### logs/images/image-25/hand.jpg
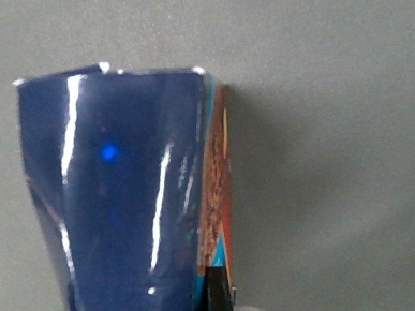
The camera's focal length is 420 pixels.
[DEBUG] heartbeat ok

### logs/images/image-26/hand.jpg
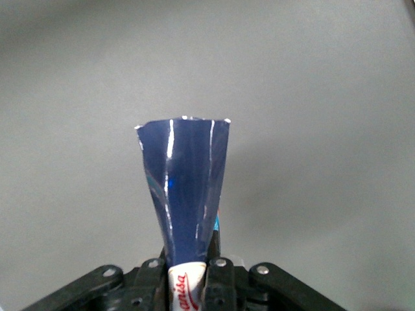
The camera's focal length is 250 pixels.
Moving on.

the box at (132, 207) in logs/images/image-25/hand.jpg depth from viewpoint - 10.5cm
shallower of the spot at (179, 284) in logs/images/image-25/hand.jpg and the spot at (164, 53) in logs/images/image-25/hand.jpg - the spot at (179, 284) in logs/images/image-25/hand.jpg
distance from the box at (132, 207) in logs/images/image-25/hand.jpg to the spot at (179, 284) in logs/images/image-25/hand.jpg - 2.4cm
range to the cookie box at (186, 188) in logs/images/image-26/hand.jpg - 11.7cm
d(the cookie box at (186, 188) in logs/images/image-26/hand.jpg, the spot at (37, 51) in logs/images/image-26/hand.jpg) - 55.2cm
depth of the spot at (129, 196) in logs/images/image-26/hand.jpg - 52.4cm
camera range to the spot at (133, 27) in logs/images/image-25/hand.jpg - 26.5cm
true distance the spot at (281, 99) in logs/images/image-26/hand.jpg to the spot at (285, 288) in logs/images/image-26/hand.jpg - 44.6cm
